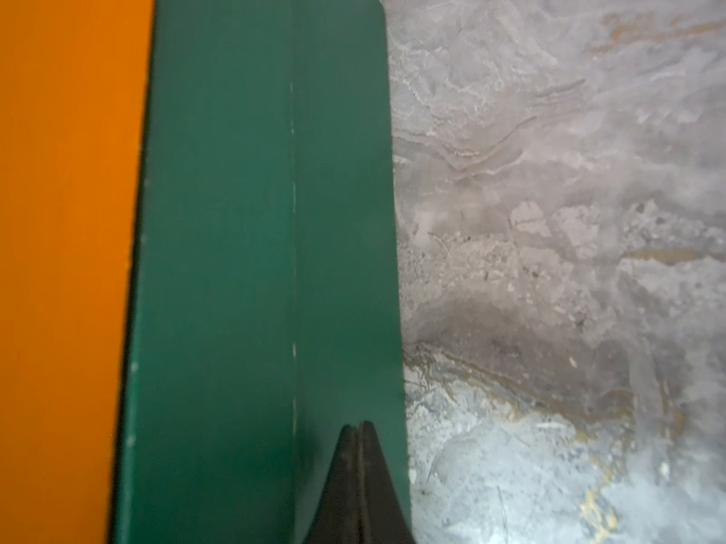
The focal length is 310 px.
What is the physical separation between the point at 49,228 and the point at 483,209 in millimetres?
139

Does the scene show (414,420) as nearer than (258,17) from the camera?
No

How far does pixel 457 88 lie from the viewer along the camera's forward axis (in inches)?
5.78

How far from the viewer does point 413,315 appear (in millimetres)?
150

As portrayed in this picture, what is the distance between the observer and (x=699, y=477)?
0.094 metres

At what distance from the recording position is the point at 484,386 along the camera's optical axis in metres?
0.130

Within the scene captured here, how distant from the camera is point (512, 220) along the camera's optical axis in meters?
0.129

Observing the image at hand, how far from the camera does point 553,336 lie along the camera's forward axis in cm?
11.8

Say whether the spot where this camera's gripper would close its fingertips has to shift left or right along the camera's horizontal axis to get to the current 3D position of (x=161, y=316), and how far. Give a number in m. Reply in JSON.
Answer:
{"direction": "left", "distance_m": 0.038}

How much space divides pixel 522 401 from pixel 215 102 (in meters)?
0.139

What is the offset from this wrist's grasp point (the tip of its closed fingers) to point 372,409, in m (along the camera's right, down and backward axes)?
(0.004, 0.001, -0.024)

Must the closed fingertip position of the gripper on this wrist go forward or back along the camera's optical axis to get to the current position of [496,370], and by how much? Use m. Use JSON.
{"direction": "forward", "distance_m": 0.032}

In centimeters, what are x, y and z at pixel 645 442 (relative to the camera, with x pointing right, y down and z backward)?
(9.3, 5.2, -10.1)

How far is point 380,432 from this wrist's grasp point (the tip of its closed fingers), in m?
0.031

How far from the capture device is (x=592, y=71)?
11.7 centimetres

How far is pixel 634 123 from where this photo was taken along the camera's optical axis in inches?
4.31

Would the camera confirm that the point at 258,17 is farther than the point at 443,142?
No

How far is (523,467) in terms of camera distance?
12.0 centimetres

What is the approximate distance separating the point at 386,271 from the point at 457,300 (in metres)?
0.035

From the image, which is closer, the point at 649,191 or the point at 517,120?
the point at 649,191

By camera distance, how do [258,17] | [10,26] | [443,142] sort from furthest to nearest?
[443,142]
[258,17]
[10,26]

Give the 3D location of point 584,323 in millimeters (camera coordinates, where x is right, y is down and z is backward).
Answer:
(81, 17, -113)

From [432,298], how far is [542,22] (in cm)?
12.0

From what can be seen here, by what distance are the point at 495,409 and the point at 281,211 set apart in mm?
112

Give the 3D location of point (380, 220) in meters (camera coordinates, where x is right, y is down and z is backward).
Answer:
(0.008, -0.023, -0.144)

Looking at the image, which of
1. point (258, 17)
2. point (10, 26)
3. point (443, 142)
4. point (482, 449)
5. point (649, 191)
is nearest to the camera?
point (10, 26)

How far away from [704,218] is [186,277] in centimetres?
15.1
